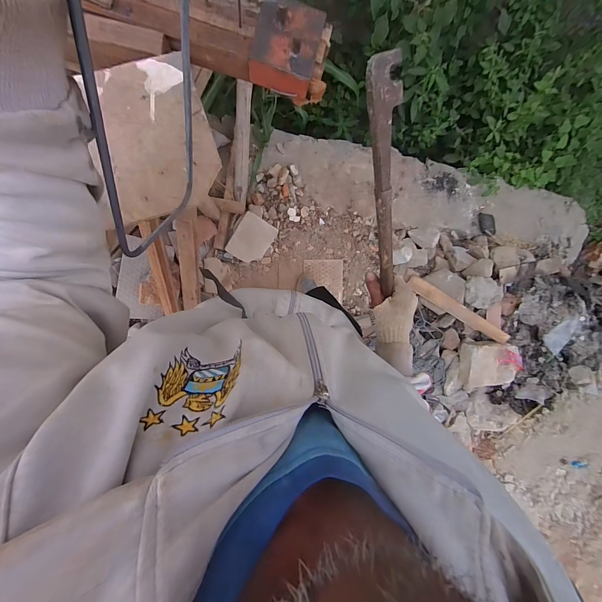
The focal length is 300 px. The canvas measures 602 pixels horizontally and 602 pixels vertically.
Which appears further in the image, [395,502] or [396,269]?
[396,269]

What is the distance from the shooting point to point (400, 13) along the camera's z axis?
119.9cm

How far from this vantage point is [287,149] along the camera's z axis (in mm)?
1409

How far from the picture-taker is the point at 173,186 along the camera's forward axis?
0.417 metres

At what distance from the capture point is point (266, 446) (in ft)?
0.512

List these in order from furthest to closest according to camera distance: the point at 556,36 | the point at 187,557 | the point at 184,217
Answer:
the point at 556,36 > the point at 184,217 > the point at 187,557

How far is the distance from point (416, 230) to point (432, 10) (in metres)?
0.846

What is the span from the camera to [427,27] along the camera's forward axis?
115.9 cm

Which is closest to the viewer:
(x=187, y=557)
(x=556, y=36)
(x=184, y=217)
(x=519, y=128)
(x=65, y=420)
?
(x=187, y=557)

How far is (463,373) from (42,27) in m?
1.726

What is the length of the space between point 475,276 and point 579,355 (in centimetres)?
78.6

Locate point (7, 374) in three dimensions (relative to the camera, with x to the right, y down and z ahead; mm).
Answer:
(-167, 42, 170)

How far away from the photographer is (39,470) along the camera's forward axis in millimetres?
129

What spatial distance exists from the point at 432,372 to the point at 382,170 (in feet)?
4.441

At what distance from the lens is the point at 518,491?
5.745 feet

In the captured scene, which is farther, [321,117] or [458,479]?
[321,117]

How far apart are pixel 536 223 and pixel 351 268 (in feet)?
3.407

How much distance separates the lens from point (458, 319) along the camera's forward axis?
1493 mm

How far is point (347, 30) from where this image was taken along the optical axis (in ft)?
4.616

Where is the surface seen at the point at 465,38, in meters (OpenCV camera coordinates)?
(0.741, -1.186, 1.349)

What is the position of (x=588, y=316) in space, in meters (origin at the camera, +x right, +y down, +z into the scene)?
(1.554, 0.086, 1.613)

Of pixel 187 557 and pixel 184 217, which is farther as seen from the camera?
pixel 184 217

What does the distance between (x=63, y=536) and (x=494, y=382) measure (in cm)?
178.8
